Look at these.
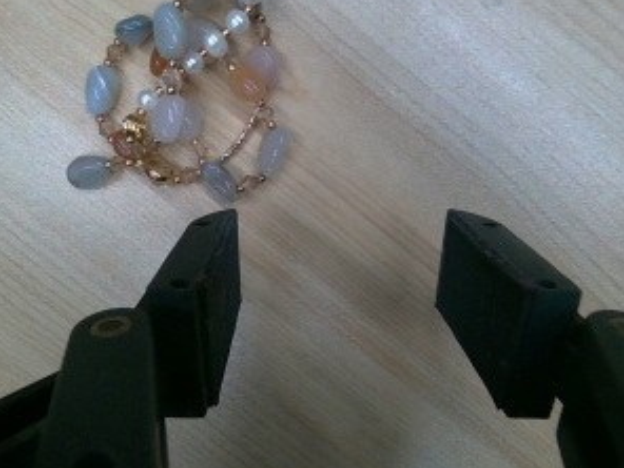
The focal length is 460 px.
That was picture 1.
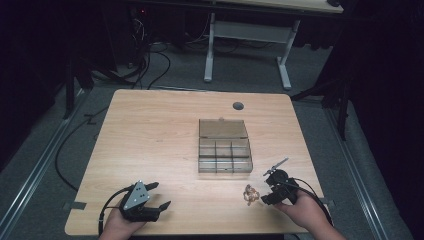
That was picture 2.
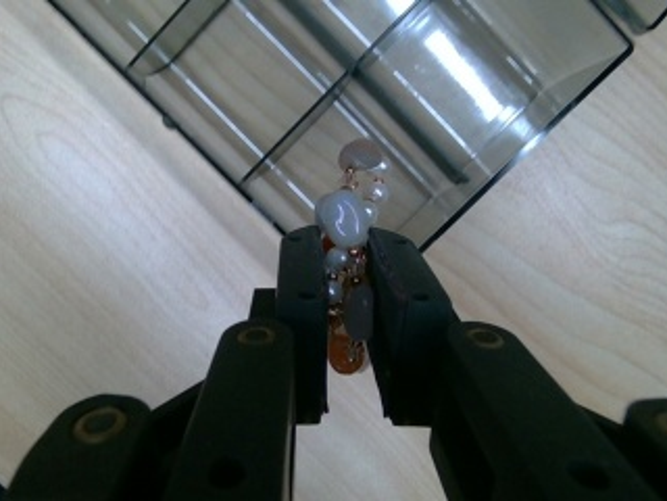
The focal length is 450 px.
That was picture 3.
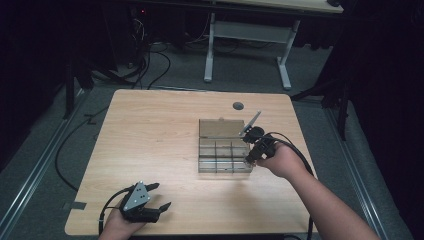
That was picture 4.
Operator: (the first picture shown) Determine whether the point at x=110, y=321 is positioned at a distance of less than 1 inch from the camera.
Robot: No.
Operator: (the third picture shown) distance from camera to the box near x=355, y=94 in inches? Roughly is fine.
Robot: 7
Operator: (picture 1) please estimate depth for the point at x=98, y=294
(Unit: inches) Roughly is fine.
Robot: 5
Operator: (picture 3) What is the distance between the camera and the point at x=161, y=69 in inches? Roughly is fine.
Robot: 7
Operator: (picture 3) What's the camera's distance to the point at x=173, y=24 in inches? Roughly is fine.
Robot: 7
